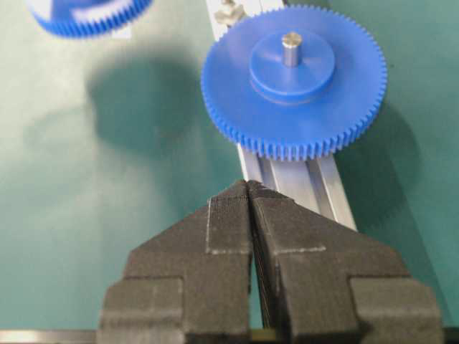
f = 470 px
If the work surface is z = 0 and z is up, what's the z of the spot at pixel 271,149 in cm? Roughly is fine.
5 cm
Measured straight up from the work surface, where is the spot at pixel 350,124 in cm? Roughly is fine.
6 cm
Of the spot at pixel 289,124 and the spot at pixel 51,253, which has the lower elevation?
the spot at pixel 51,253
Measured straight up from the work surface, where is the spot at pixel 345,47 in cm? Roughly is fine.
6 cm
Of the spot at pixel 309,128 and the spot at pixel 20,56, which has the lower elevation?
the spot at pixel 20,56
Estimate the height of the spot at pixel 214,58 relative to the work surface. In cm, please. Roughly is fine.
6 cm
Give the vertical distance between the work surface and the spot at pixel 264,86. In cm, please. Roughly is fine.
6 cm
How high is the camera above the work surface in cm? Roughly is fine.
29 cm
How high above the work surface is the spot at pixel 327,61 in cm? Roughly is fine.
7 cm
